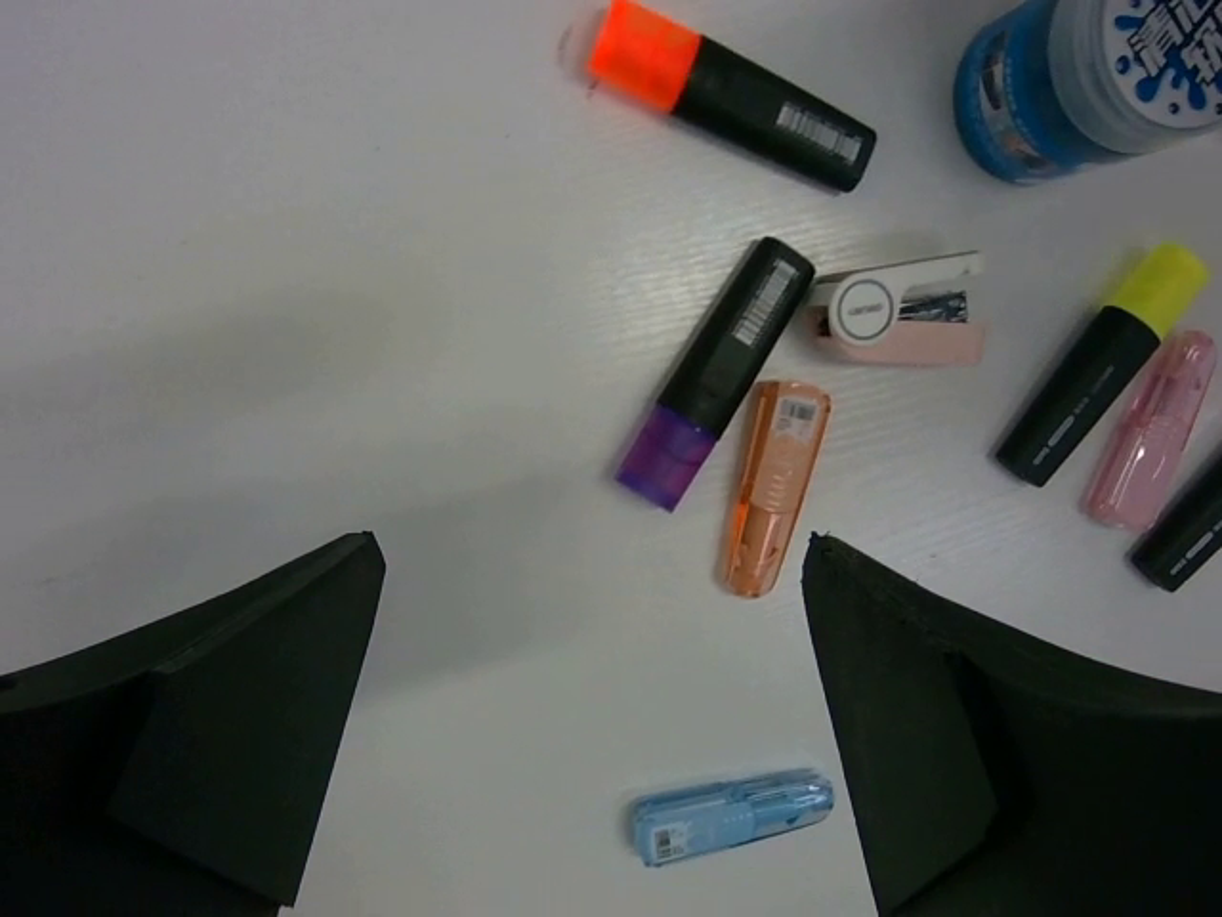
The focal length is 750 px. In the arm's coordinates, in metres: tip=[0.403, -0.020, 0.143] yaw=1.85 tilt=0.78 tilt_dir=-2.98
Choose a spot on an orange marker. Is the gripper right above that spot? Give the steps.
Orange marker: pixel (791, 411)
Where the gripper would land: (556, 475)
Gap right in the image ≈ 0.086 m
Gap up in the image ≈ 0.023 m
Image right, in the arm's axes = (cos(yaw), sin(yaw)) = (cos(1.85), sin(1.85)) = (-0.276, 0.961)
Image up, in the arm's axes = (-sin(yaw), cos(yaw)) = (-0.961, -0.276)
Move = gap right * image right + gap up * image up = 0.086 * (-0.276, 0.961) + 0.023 * (-0.961, -0.276) = (-0.046, 0.076) m
Goal = tip + move = (0.403, -0.020) + (-0.046, 0.076) = (0.357, 0.056) m
Length of the move = sqrt((-0.046)^2 + 0.076^2) = 0.089 m
Lined up (within 0.02 m)? 0.089 >= 0.02, so no
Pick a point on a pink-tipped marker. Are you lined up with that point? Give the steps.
Pink-tipped marker: pixel (1127, 497)
Where the gripper would land: (556, 475)
Gap right in the image ≈ 0.233 m
Gap up in the image ≈ -0.015 m
Image right, in the arm's axes = (cos(yaw), sin(yaw)) = (cos(1.85), sin(1.85)) = (-0.276, 0.961)
Image up, in the arm's axes = (-sin(yaw), cos(yaw)) = (-0.961, -0.276)
Move = gap right * image right + gap up * image up = 0.233 * (-0.276, 0.961) + (-0.015) * (-0.961, -0.276) = (-0.050, 0.228) m
Goal = tip + move = (0.403, -0.020) + (-0.050, 0.228) = (0.353, 0.208) m
Length of the move = sqrt((-0.050)^2 + 0.228^2) = 0.233 m
Lined up (within 0.02 m)? 0.233 >= 0.02, so no
